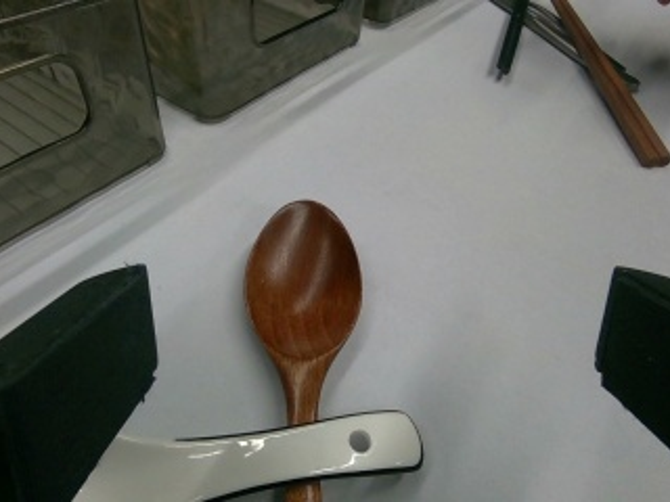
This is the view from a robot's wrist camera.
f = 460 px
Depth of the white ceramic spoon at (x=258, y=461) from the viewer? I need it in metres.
0.118 m

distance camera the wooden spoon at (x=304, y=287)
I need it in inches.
6.4 in

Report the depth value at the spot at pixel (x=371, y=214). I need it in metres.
0.209 m

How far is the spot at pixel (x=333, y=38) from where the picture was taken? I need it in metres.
0.293 m

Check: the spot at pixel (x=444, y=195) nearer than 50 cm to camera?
yes

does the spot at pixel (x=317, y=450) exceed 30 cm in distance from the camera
no

